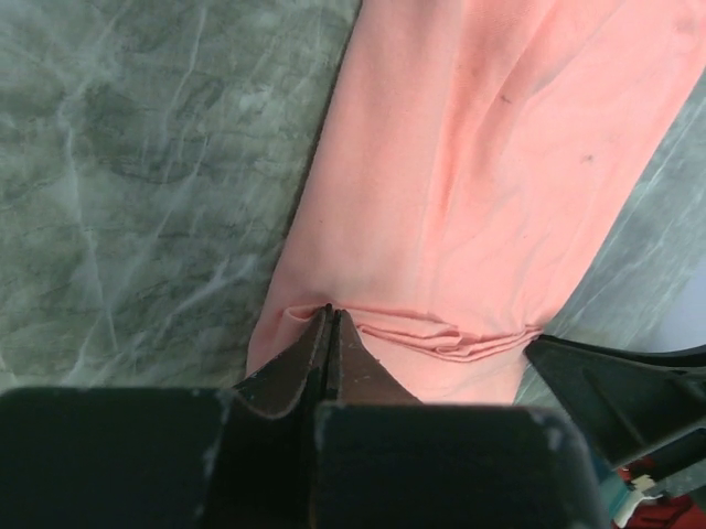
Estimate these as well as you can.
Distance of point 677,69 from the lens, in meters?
0.210 meters.
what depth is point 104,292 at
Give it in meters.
0.108 meters.
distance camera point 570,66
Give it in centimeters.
15.9 centimeters.
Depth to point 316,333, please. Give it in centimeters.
11.6 centimeters.
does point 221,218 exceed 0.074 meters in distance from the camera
Yep.
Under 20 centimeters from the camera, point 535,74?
Yep.
